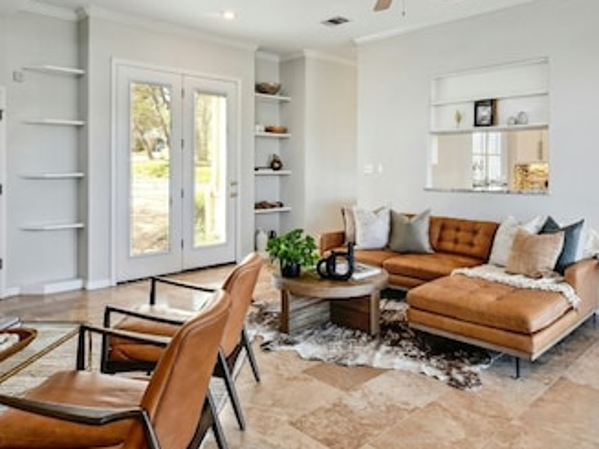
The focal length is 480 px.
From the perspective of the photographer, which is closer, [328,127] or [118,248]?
[118,248]

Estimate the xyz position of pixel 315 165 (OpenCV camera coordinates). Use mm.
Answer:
(250, -893, 6958)

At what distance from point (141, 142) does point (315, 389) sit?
144 inches

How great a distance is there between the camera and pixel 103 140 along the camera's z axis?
204 inches

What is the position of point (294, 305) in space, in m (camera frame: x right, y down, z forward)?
(-0.04, 0.61, 3.91)

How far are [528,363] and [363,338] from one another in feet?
3.70

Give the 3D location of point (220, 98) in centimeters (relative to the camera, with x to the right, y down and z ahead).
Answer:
(-101, -165, 605)

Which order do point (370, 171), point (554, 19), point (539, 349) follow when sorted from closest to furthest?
point (539, 349) < point (554, 19) < point (370, 171)

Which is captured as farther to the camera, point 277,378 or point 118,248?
point 118,248

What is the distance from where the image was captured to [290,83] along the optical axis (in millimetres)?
6948

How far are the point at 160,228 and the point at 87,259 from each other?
837 millimetres

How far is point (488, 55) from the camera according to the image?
4.70m

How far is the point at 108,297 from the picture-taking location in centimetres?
494

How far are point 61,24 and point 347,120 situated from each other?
4044 millimetres

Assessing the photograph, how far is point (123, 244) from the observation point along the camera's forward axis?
17.8ft

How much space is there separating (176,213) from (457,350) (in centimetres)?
363

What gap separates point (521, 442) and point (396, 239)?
267 cm

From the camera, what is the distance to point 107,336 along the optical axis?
7.80 ft

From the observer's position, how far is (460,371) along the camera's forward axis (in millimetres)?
3132

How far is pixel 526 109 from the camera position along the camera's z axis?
15.2 ft

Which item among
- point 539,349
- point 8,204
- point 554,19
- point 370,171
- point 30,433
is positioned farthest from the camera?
point 370,171

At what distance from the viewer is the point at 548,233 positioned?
374 centimetres
